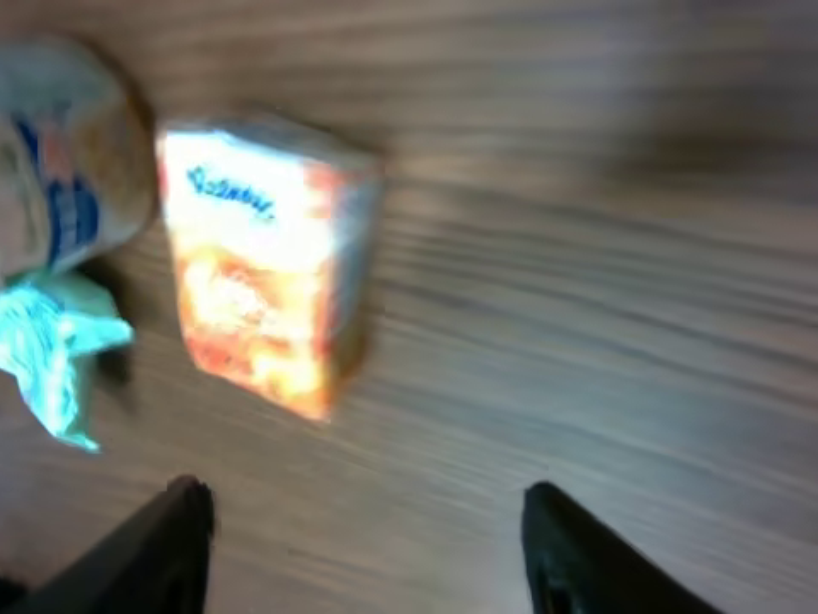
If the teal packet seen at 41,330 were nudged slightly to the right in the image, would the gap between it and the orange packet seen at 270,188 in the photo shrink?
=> yes
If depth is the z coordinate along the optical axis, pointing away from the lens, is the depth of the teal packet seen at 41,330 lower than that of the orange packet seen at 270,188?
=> no
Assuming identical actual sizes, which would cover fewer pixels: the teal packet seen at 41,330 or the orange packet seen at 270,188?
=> the teal packet
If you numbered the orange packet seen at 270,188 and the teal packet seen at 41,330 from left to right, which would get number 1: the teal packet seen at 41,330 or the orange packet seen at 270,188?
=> the teal packet
